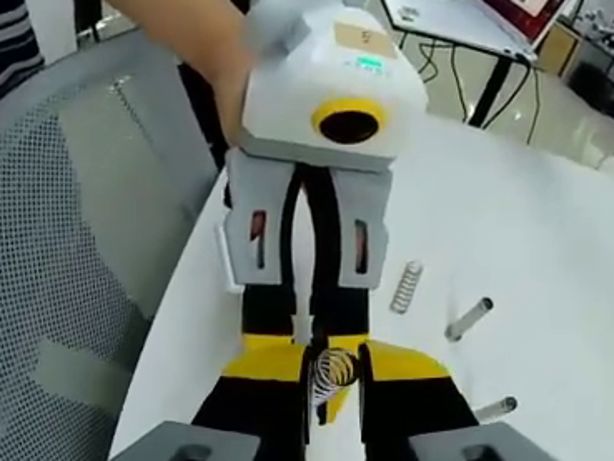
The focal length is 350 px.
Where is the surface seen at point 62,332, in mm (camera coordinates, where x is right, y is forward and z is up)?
(-177, 204, -79)

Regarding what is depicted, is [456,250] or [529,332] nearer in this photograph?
[529,332]

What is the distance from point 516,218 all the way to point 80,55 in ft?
1.647

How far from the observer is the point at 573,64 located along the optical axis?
3363mm

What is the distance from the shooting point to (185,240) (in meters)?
0.330

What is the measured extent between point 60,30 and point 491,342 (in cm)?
247.1

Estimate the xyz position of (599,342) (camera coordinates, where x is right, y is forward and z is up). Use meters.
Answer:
(0.337, 0.291, -0.143)

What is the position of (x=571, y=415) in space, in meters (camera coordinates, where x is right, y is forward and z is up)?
(0.249, 0.233, -0.189)

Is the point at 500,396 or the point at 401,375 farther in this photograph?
the point at 500,396

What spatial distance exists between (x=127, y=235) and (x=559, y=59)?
5.338m

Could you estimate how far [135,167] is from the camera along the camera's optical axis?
10.64 inches

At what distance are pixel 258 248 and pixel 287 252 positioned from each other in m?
0.013

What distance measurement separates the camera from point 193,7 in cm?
17.5

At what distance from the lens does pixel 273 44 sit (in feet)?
0.404

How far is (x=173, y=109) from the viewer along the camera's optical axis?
0.999ft

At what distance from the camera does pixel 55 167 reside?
0.200 meters

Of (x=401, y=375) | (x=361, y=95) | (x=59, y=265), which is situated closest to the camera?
(x=401, y=375)

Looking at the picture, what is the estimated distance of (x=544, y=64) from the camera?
367.2 cm

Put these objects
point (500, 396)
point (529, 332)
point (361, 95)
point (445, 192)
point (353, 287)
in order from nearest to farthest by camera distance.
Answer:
point (361, 95), point (353, 287), point (500, 396), point (529, 332), point (445, 192)

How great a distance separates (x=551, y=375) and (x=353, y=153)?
30.4 centimetres

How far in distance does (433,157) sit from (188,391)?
0.410 metres

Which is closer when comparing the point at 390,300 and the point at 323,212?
the point at 323,212

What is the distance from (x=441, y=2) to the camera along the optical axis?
1.868ft
